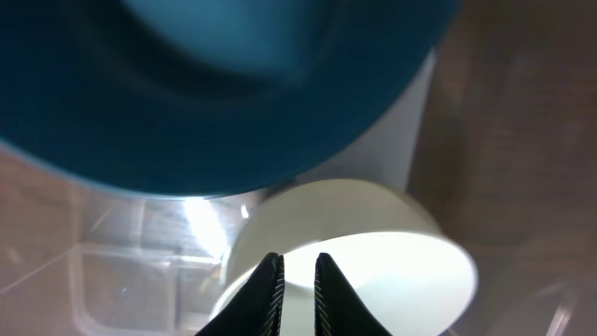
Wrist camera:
wrist camera vertical offset from the tool axis to the blue bowl located at (154, 124)
In centimeters, please.
Answer: 3.5 centimeters up
How far in the gripper's pointing direction does the blue bowl located at (154, 124) lie beyond the fingertips? In centimeters, please.
Answer: around 5.0 centimeters
Find the left/right offset of the blue bowl located at (154, 124) relative to the tips of the gripper. In centimeters, please.
Answer: 5.9 centimeters left
